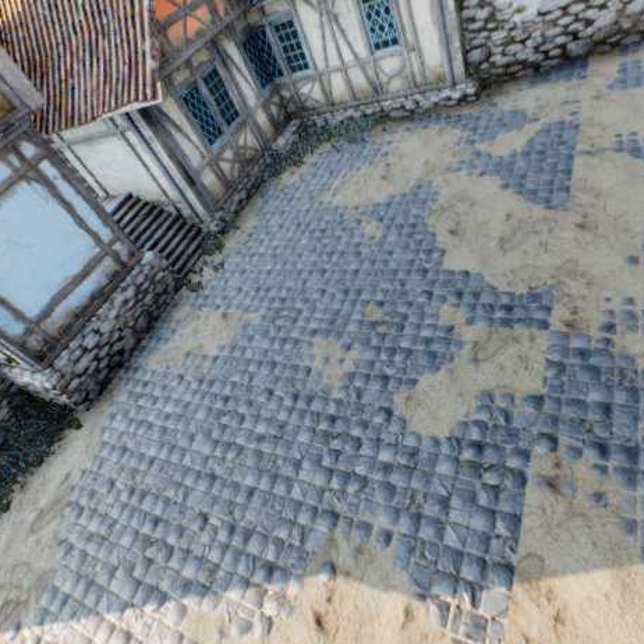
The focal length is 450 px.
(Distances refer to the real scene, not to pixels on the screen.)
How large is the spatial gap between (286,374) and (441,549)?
138 inches

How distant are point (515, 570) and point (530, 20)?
10.9 metres

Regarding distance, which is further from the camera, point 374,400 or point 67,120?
point 67,120

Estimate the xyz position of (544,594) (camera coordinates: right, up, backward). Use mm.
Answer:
(2071, -2536, -3999)

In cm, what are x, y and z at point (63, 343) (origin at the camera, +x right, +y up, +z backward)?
(-465, -40, -821)

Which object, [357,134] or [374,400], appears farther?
[357,134]

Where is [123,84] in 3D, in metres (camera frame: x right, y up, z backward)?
(-3.62, 4.35, -8.46)

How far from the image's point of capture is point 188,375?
8027mm

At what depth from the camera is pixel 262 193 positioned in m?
11.8

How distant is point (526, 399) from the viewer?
531 centimetres

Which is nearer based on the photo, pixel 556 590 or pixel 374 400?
pixel 556 590

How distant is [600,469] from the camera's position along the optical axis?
177 inches

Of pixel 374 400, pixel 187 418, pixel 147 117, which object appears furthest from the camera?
pixel 147 117

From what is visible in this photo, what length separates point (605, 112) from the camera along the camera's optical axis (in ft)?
27.9

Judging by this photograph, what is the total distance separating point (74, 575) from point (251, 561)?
9.02 ft

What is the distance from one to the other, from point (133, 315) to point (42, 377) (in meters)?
1.94

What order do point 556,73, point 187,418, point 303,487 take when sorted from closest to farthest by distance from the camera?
1. point 303,487
2. point 187,418
3. point 556,73

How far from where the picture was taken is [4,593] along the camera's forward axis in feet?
21.0

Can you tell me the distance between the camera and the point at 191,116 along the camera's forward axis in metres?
10.2

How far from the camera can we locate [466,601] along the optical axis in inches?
165

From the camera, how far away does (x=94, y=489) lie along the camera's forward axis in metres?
7.06

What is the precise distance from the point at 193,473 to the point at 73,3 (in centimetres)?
904

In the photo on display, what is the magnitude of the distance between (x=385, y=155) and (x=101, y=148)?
6.47m
